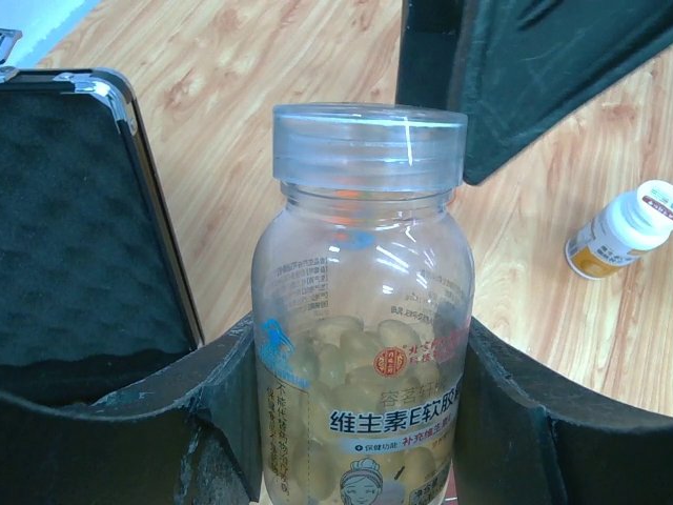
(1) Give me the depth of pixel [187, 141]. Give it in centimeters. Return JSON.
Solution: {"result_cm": 46.2}
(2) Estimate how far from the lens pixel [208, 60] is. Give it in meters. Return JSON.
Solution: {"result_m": 0.505}
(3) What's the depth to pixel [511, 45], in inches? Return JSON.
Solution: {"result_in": 3.9}
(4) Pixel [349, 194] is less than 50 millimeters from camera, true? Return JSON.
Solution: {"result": false}
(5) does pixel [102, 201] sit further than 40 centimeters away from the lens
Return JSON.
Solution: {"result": false}
